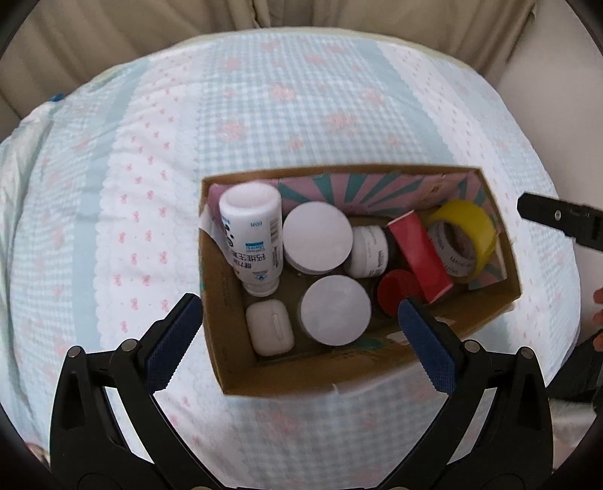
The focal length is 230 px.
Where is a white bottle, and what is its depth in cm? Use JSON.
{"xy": [252, 237], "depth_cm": 17.1}
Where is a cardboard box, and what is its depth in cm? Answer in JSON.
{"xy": [263, 372], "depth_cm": 16.9}
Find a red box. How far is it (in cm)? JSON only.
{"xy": [418, 256], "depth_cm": 23.2}
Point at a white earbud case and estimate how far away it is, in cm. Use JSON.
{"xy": [270, 328], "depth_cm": 21.7}
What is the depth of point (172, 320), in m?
0.082
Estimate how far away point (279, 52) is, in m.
0.389
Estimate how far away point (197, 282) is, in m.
0.240
